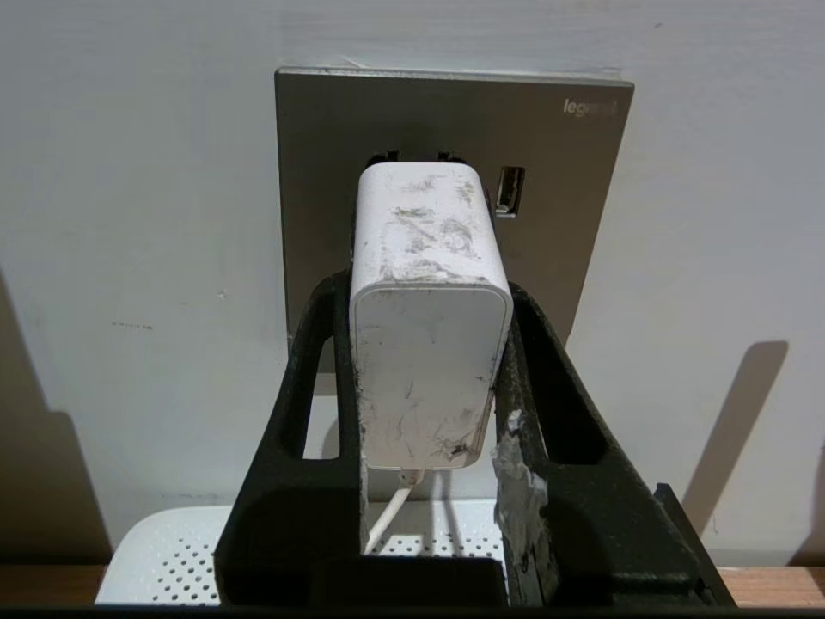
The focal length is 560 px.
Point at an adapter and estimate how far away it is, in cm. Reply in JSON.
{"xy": [426, 343], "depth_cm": 10.6}
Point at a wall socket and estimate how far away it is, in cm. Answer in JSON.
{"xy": [553, 232], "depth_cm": 15.6}
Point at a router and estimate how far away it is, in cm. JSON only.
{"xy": [165, 558], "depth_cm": 19.0}
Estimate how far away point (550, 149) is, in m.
0.143
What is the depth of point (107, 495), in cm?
21.0
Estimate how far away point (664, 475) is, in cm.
21.0
